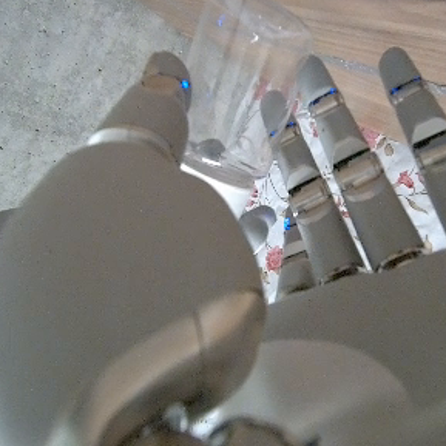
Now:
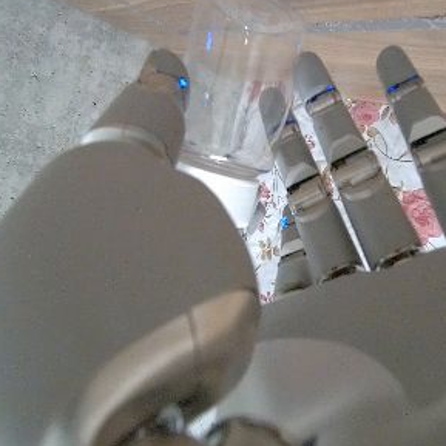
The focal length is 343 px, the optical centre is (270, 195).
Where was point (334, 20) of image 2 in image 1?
[350, 60]
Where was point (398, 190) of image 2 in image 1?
hidden
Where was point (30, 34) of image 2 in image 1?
out of view
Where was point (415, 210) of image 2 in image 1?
hidden
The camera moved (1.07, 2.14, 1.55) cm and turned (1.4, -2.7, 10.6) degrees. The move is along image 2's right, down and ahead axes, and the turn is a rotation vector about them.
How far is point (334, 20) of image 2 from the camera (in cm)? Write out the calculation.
Same point in image 1: (350, 60)
Lens distortion: small, but non-square pixels can throw off triangulation
Depth ≈ 30.6 cm
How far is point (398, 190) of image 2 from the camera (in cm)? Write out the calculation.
Same point in image 1: hidden, so can't triangulate
Depth ≈ 53.9 cm
